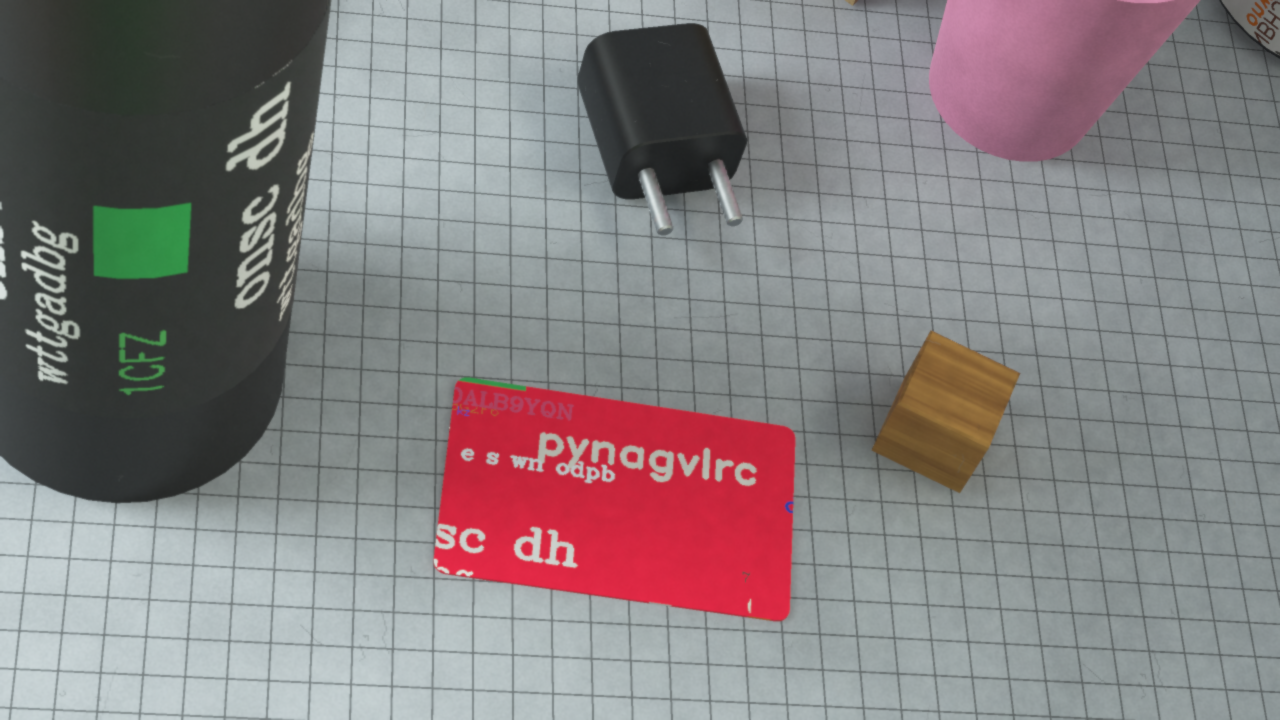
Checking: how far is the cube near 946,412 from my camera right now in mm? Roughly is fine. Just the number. 583
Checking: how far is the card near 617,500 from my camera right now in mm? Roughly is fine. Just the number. 580
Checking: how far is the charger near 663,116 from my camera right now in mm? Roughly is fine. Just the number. 612
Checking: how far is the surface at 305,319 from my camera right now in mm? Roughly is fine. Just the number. 591
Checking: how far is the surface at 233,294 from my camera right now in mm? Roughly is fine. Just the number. 497
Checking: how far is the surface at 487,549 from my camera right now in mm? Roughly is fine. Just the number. 567
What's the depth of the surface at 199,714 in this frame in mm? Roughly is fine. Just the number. 533
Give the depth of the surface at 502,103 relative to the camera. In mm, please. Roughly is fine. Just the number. 637
